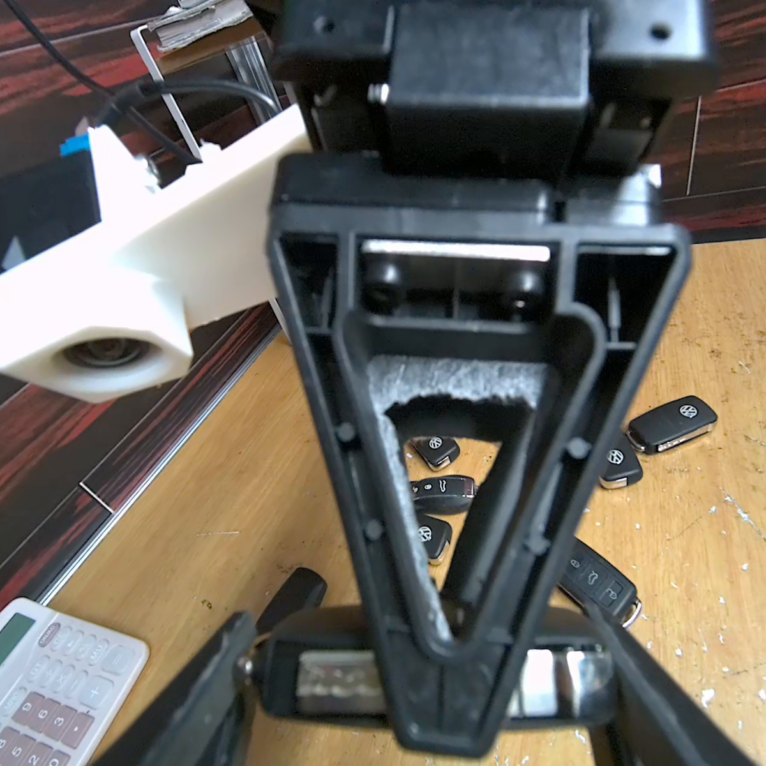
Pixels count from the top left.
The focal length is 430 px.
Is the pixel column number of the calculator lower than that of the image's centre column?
yes
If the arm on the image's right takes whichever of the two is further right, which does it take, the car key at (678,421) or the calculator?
the car key
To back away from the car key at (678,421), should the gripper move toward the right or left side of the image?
left
